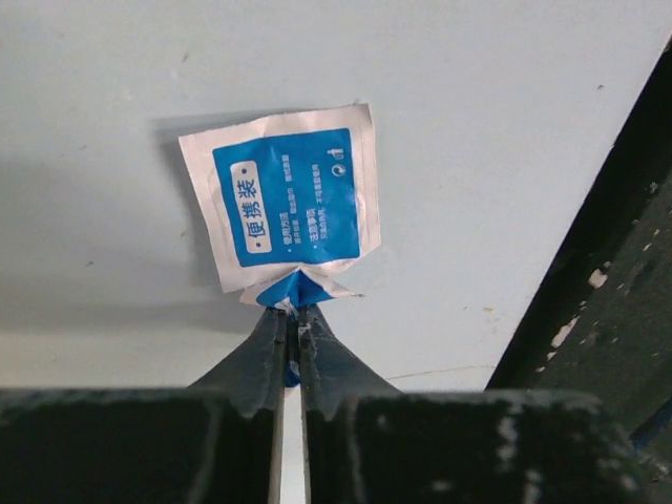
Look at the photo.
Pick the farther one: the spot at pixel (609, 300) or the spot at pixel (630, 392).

spot at pixel (630, 392)

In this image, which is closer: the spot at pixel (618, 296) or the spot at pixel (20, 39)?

spot at pixel (20, 39)

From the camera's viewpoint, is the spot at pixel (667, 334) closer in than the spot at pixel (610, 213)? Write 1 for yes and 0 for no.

0

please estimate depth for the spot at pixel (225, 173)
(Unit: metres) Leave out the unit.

0.123

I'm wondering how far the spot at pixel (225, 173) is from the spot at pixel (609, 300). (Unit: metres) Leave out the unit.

0.131

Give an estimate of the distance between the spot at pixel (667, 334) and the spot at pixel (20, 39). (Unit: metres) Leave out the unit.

0.216

